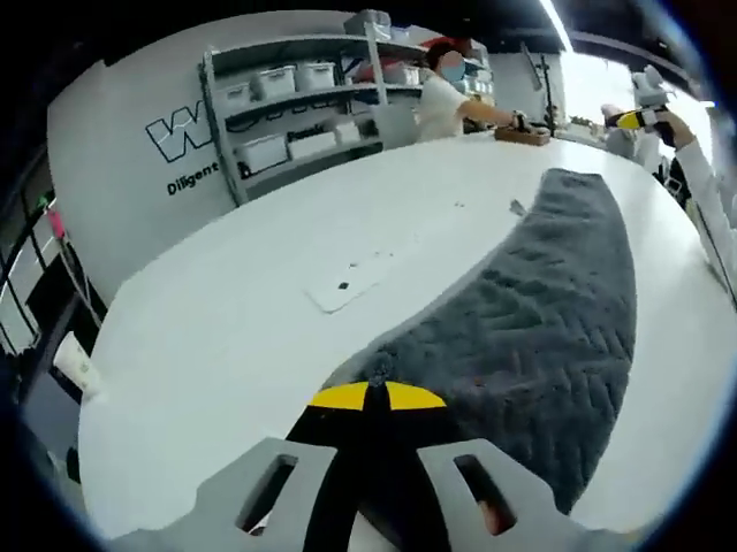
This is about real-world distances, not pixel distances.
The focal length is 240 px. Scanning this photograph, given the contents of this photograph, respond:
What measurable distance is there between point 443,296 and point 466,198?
9.61 inches

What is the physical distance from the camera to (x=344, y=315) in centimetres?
21.0

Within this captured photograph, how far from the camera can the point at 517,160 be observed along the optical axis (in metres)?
0.58

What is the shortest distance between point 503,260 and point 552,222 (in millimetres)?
112

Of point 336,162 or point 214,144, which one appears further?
point 336,162

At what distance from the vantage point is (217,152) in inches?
66.04

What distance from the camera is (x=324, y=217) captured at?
0.41 metres

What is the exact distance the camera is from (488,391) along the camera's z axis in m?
0.11

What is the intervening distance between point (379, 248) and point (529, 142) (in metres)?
1.12

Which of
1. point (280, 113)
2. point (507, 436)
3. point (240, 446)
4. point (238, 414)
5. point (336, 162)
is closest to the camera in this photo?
point (507, 436)

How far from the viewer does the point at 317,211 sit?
1.455 ft

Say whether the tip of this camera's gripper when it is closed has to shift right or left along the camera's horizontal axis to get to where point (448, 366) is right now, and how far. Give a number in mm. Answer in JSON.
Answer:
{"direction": "right", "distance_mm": 48}

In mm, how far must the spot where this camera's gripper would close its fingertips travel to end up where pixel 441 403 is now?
48

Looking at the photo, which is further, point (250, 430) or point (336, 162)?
point (336, 162)

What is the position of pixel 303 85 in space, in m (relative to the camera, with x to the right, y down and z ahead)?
(-0.573, -1.573, 1.504)

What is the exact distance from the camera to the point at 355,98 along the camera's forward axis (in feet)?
7.60

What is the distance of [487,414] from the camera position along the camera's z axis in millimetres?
102

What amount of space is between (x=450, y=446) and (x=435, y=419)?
0.054 ft

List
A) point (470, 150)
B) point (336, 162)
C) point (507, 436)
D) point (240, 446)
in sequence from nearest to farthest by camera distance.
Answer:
point (507, 436)
point (240, 446)
point (470, 150)
point (336, 162)

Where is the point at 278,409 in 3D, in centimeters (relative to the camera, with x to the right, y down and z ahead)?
(-6.6, 9.4, 14.3)

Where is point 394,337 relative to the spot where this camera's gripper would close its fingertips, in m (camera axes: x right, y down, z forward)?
(0.018, -0.007, 0.045)

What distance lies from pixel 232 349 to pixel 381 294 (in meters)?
0.15

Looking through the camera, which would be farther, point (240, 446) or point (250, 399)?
point (250, 399)

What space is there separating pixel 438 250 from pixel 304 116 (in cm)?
258.6

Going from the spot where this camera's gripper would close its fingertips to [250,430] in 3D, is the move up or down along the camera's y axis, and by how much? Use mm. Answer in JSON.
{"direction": "down", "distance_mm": 58}

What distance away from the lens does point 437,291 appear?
0.21 metres

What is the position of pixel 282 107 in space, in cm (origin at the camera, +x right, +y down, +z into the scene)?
(-90.3, -168.9, 189.9)
